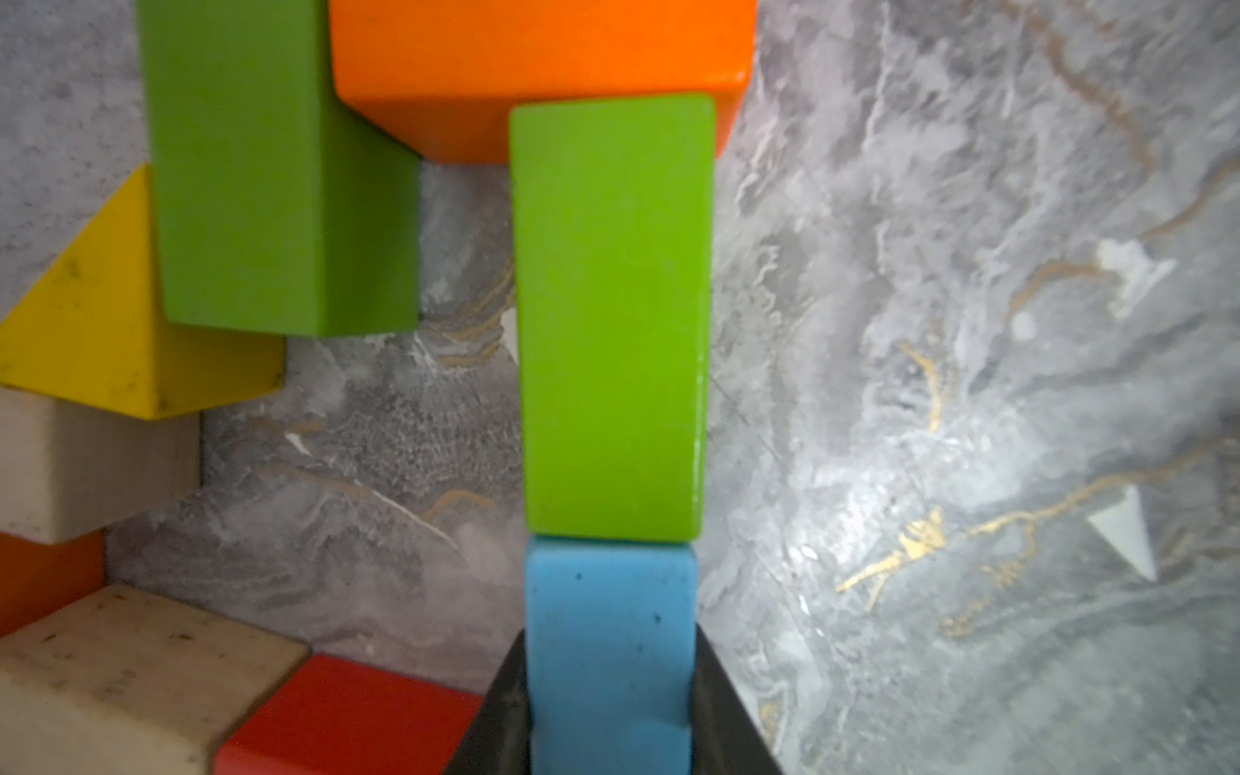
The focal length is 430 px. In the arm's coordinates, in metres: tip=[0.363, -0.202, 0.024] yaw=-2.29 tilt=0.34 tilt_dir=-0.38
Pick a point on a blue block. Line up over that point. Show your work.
Blue block: at (606, 605)
Where the gripper would land: (609, 641)
Error right in the picture ≈ 0.002 m
Error up in the picture ≈ 0.022 m
Picture right, in the arm's axes = (cos(yaw), sin(yaw)) = (cos(-2.29), sin(-2.29)) = (-0.659, -0.752)
Picture up, in the arm's axes = (-sin(yaw), cos(yaw)) = (0.752, -0.659)
Move = error right × picture right + error up × picture up = 0.002 × (-0.659, -0.752) + 0.022 × (0.752, -0.659) = (0.015, -0.016) m
Target = tip + move = (0.363, -0.202) + (0.015, -0.016) = (0.378, -0.218) m
Distance to move = √(0.015² + (-0.016)²) = 0.022 m
Lined up before moving (within 0.02 m)? 0.022 ≥ 0.02, so no
